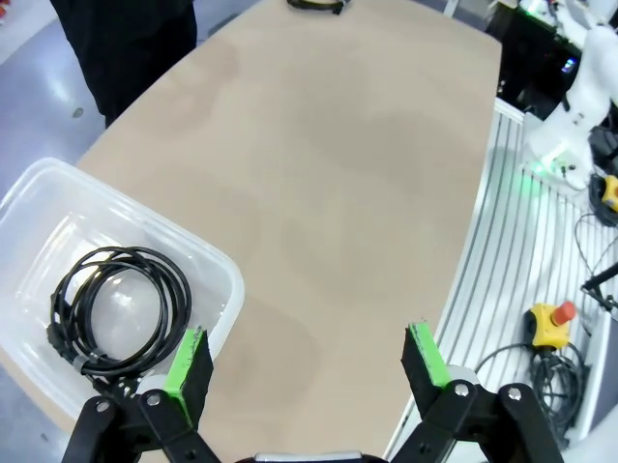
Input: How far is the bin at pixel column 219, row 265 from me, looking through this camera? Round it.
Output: About 13 inches from the camera.
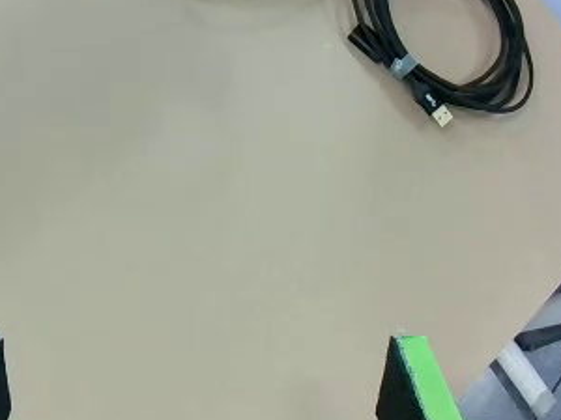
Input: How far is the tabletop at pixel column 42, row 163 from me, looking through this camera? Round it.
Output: About 17 inches from the camera.
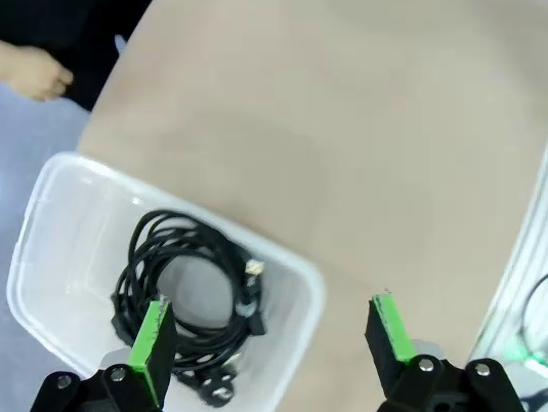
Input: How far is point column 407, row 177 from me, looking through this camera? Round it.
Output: About 17 inches from the camera.
